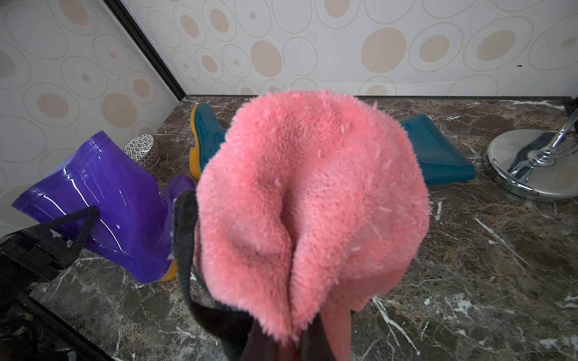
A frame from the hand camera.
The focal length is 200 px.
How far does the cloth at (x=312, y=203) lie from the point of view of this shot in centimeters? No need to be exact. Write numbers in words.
Seven centimetres.
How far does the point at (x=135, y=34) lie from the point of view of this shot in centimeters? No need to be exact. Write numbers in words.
Sixty-seven centimetres.
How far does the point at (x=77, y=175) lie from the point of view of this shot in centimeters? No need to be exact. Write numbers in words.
Thirty-one centimetres.
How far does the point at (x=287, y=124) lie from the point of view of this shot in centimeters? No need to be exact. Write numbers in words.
Seven centimetres.
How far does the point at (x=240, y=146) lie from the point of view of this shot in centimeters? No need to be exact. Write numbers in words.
Seven centimetres.
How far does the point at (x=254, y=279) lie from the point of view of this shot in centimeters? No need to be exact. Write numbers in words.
Seven centimetres.
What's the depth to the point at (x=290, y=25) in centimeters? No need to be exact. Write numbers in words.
Fifty-three centimetres.
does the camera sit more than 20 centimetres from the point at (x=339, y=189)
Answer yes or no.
No.
